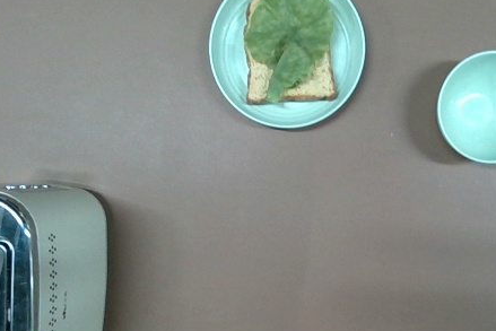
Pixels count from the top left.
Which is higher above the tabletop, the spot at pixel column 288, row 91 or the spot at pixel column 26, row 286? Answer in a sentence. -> Of the spot at pixel column 288, row 91 and the spot at pixel column 26, row 286, the spot at pixel column 26, row 286 is higher.
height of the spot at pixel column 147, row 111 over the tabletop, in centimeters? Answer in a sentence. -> Measured up from the tabletop, the spot at pixel column 147, row 111 is at 0.0 centimetres.
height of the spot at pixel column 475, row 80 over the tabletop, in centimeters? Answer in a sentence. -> The spot at pixel column 475, row 80 is 1.8 centimetres above the tabletop.
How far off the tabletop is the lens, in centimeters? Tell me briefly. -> The lens's height over the tabletop is 60.0 centimetres.
